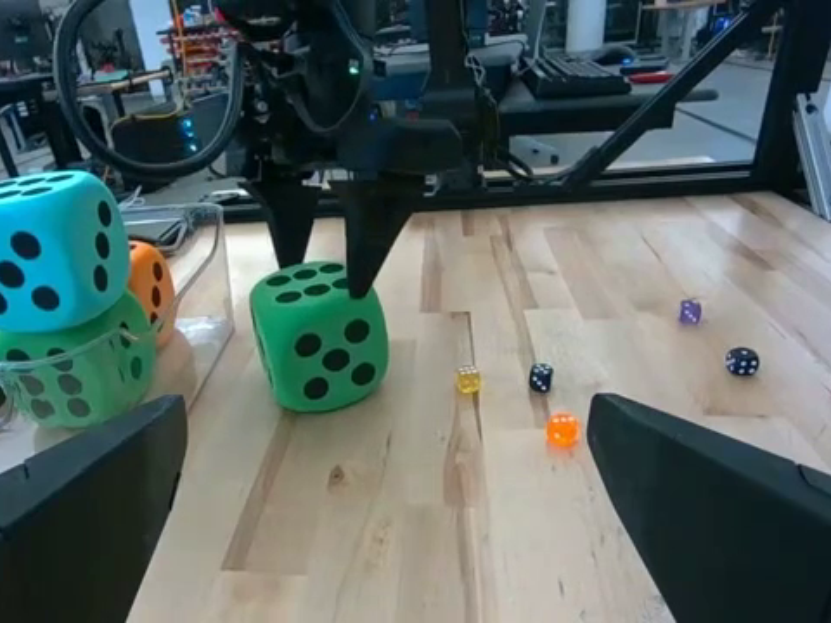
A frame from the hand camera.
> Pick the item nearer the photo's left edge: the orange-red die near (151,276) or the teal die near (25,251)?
the teal die
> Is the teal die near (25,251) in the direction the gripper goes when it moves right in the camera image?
no
